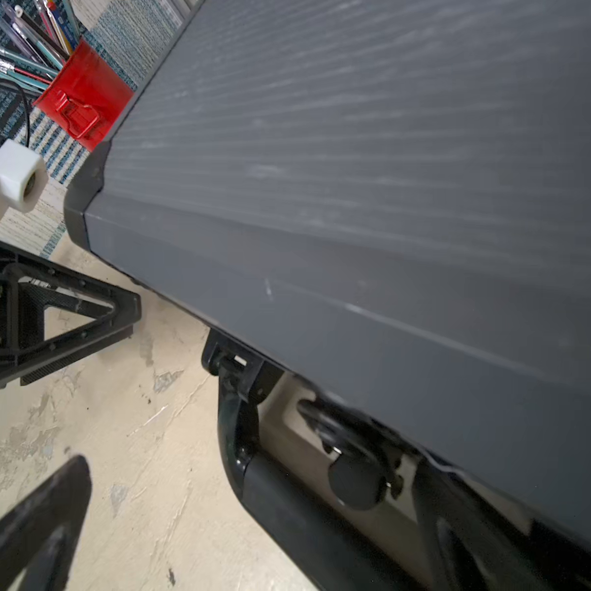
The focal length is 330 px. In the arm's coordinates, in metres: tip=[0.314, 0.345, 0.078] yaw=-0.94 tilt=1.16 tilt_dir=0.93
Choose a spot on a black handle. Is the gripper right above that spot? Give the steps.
Black handle: pixel (278, 496)
Where the gripper would land: (324, 497)
Error right in the image ≈ -0.019 m
Error up in the image ≈ 0.001 m
Image right, in the arm's axes = (cos(yaw), sin(yaw)) = (cos(-0.94), sin(-0.94)) = (0.590, -0.808)
Image up, in the arm's axes = (-sin(yaw), cos(yaw)) = (0.808, 0.590)
Move = error right × image right + error up × image up = -0.019 × (0.590, -0.808) + 0.001 × (0.808, 0.590) = (-0.010, 0.016) m
New position = tip + move = (0.314, 0.345) + (-0.010, 0.016) = (0.304, 0.361) m
Distance to move = √((-0.010)² + 0.016²) = 0.019 m
Lined up (within 0.02 m)? 0.019 < 0.02, so yes
